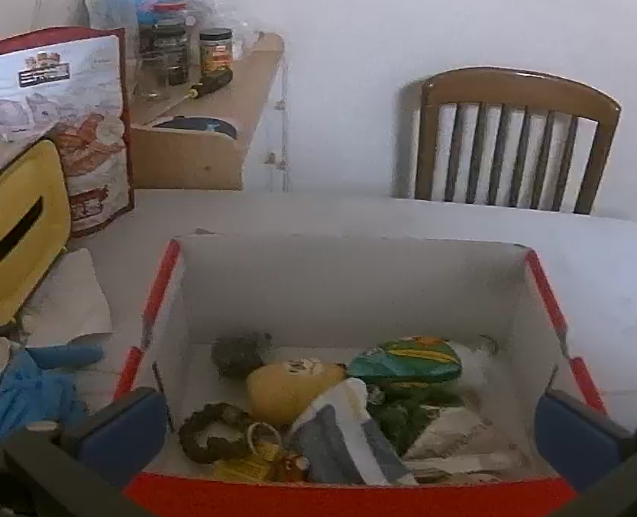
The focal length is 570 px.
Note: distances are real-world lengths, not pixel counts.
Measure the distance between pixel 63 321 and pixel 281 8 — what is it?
92.5cm

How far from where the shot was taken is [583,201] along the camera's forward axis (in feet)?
4.042

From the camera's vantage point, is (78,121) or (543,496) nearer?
(543,496)

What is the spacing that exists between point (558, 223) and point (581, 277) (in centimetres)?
11.1

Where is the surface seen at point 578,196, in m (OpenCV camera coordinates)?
(0.611, -0.147, 1.242)

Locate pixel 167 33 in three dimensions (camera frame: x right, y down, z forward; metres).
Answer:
(-0.278, -0.406, 0.957)

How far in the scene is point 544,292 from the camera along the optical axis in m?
0.391

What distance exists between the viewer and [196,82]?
3.186ft

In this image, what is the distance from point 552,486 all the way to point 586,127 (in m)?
1.121

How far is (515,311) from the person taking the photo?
0.458 meters

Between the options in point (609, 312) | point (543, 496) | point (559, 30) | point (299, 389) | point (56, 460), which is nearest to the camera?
point (56, 460)

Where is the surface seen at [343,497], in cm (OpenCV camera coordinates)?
(1.1, 11.5, 25.8)

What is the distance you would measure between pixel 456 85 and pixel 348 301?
0.820 m

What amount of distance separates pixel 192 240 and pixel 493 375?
10.62 inches

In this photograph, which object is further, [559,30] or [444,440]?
[559,30]

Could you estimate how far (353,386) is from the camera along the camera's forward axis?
1.161 ft

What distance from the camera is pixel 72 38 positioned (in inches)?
20.47

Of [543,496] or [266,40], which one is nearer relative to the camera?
[543,496]

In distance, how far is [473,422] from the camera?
36.0cm

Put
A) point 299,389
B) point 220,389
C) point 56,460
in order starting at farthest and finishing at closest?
point 220,389, point 299,389, point 56,460

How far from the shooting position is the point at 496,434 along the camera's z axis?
1.173ft

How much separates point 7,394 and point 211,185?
1.350ft

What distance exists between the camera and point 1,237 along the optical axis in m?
0.452
